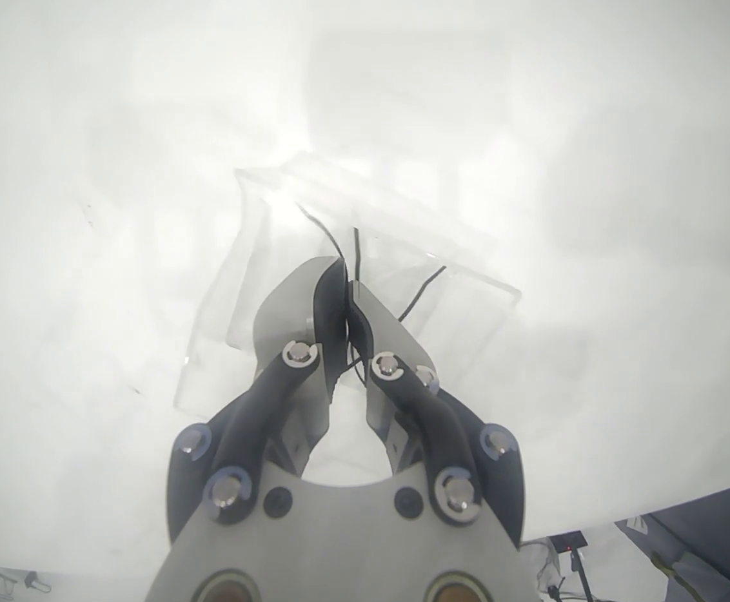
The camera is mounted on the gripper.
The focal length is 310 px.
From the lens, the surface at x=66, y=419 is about 17.9cm away.
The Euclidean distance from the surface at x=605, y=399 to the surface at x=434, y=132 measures 16.9cm.
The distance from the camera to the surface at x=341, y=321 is 11.1cm.
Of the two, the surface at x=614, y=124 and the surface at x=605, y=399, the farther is the surface at x=605, y=399.
